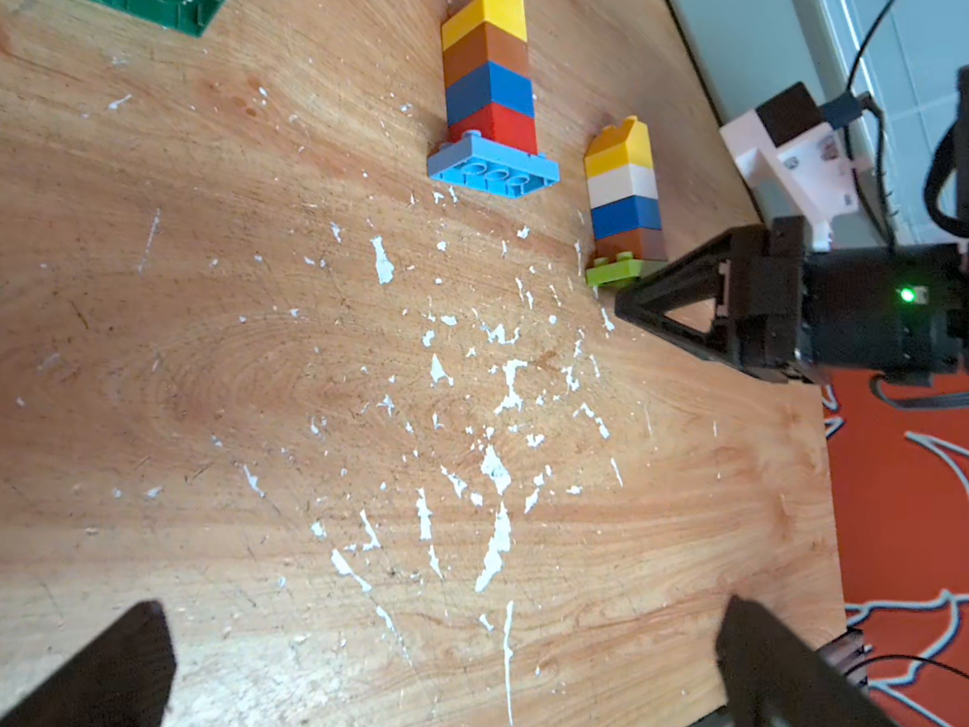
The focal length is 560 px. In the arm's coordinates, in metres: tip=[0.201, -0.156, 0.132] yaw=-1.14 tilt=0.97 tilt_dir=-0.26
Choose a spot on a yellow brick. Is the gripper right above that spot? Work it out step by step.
Yellow brick: pixel (494, 7)
Spot straight below the gripper: (195, 542)
Gap right in the picture ≈ 0.109 m
Gap up in the picture ≈ 0.225 m
Picture right, in the arm's axes = (cos(yaw), sin(yaw)) = (cos(-1.14), sin(-1.14)) = (0.418, -0.909)
Picture up, in the arm's axes = (-sin(yaw), cos(yaw)) = (0.909, 0.418)
Move = gap right * picture right + gap up * picture up = 0.109 * (0.418, -0.909) + 0.225 * (0.909, 0.418) = (0.250, -0.005) m
Target = tip + move = (0.201, -0.156) + (0.250, -0.005) = (0.451, -0.161) m
Length of the move = sqrt(0.250^2 + (-0.005)^2) = 0.250 m
Lined up (within 0.02 m)? 0.250 >= 0.02, so no
